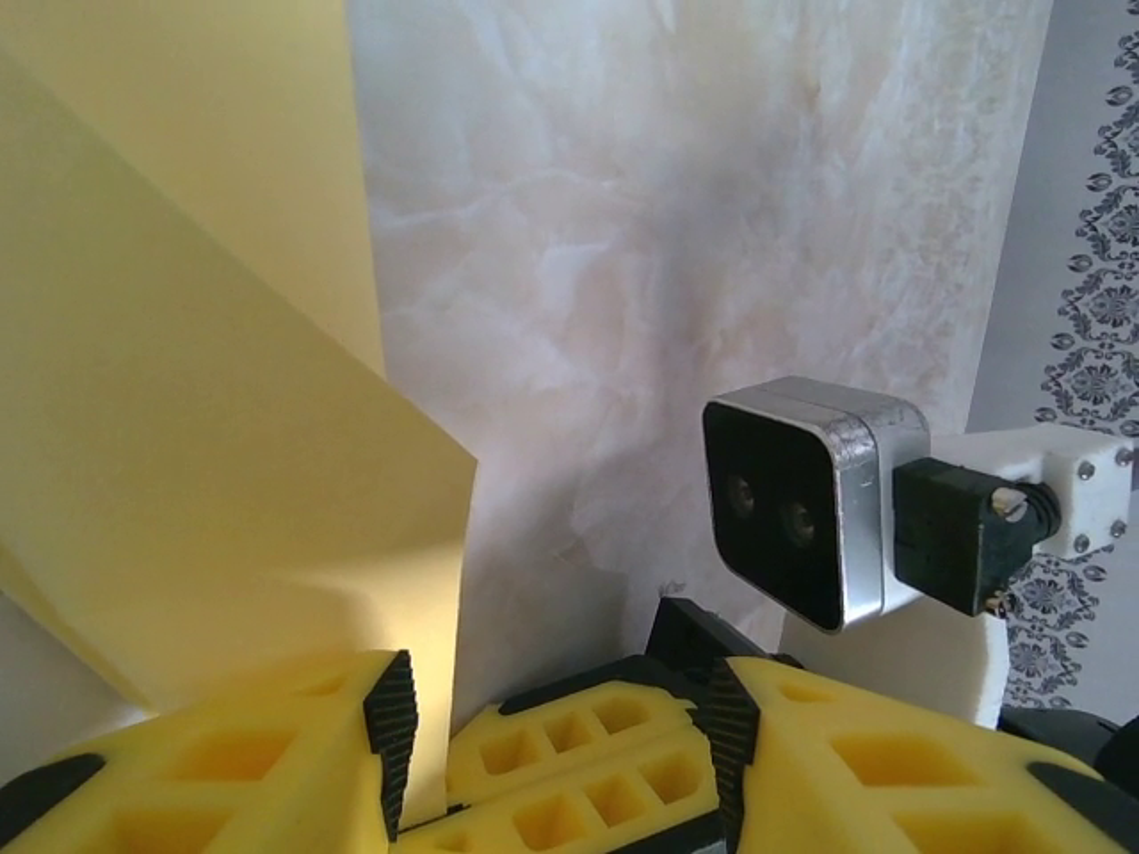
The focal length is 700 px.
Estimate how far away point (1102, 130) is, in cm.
51.4
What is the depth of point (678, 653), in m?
0.176
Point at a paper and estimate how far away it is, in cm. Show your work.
Pixel: (226, 506)
Opposite edges: (54, 628), (311, 322)
Apparent size = √((311 - 54)² + (628 - 322)²) = 400 px
Physical size ≈ 4.5 cm
Distance = focal length × physical size / apparent size = 700 × 4.5 / 400 = 7.9 cm
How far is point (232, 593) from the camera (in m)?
0.085
